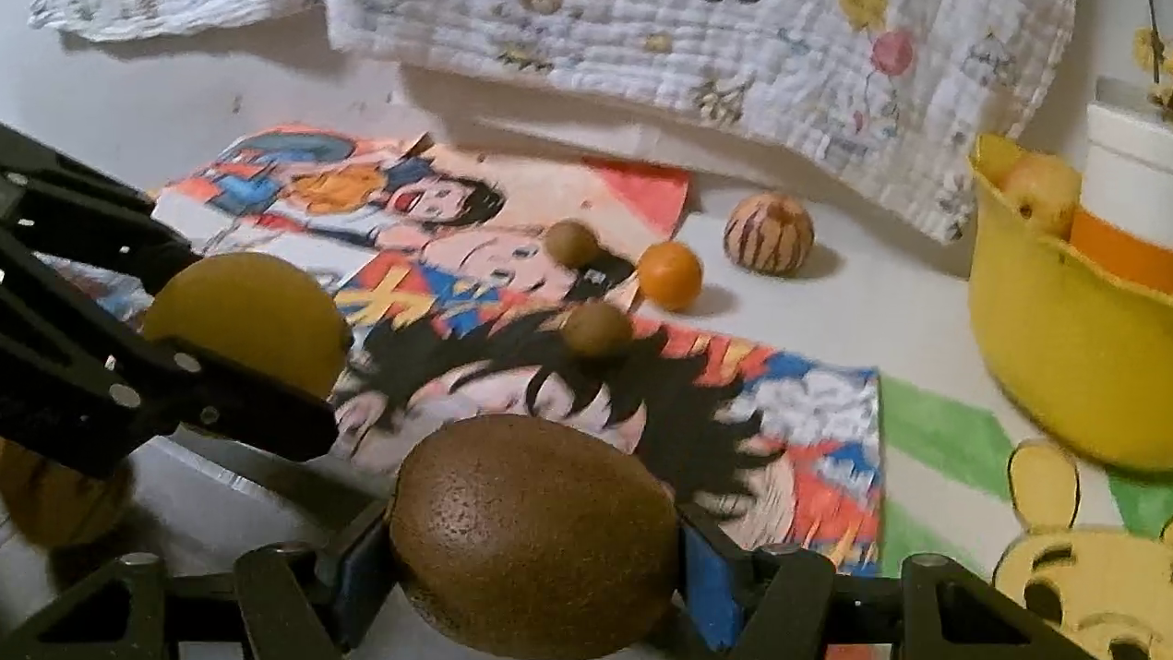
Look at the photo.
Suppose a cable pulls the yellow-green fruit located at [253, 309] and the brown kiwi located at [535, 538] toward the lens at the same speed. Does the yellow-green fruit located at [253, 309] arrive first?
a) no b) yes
a) no
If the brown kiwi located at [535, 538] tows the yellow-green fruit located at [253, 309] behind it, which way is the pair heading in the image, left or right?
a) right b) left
a) right
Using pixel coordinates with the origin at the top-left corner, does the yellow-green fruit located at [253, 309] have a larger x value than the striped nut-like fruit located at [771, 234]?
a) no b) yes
a) no
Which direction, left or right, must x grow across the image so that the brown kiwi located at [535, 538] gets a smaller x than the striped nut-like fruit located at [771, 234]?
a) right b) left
a) right
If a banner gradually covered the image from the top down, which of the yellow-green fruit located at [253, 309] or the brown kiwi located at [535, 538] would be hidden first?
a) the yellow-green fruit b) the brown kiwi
a) the yellow-green fruit
